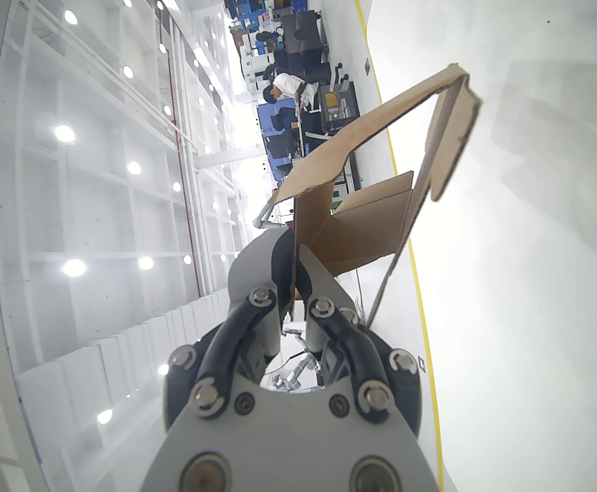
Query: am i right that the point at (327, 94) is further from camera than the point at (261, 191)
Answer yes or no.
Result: No.
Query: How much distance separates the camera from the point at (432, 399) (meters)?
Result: 2.0 m.
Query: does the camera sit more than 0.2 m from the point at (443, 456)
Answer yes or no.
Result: Yes.
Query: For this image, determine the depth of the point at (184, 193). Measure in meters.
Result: 5.6 m.
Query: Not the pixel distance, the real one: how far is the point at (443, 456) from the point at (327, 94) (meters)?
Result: 3.3 m.
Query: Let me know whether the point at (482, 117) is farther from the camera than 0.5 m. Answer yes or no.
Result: No.
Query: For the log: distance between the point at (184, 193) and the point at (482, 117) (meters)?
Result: 6.2 m.
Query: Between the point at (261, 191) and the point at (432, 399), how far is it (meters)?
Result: 6.0 m.
